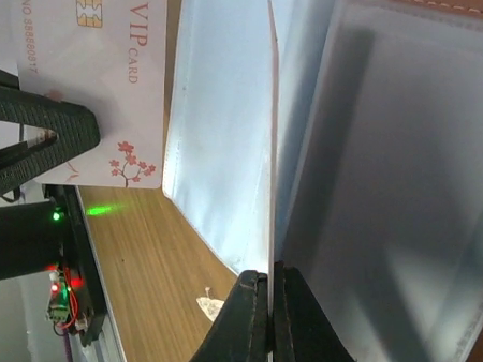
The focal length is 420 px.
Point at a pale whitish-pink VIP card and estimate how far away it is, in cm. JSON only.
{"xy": [89, 35], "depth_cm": 15.2}
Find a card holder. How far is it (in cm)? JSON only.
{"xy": [433, 119], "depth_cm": 8.1}
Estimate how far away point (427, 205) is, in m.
0.083
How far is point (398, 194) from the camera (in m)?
0.088
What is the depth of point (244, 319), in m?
0.069
